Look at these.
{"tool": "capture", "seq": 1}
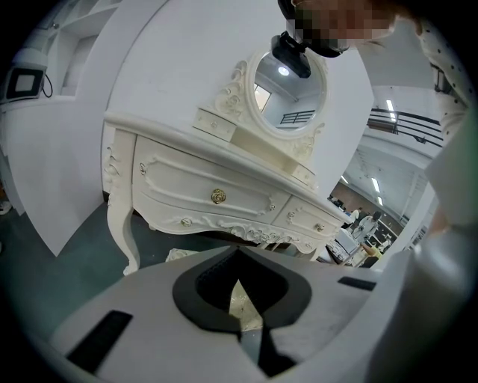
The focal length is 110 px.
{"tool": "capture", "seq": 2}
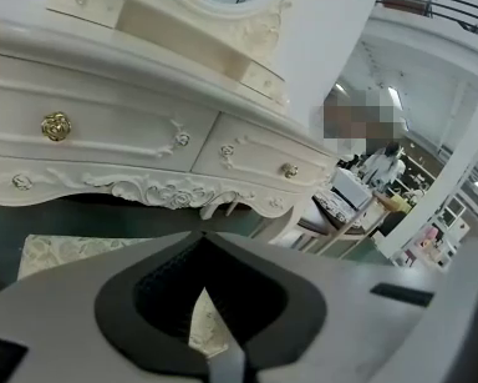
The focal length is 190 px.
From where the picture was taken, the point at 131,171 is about 25 cm away.
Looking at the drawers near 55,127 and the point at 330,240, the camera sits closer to the drawers near 55,127.
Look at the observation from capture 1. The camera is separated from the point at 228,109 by 48 cm.
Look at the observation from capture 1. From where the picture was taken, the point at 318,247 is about 50 cm away.
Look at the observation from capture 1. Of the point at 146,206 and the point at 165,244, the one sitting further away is the point at 165,244.
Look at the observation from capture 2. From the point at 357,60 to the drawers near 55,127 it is 508 cm.
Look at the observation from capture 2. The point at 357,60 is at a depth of 330 cm.
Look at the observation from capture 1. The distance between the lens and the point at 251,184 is 25 cm.
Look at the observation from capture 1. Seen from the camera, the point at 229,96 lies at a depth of 45 cm.
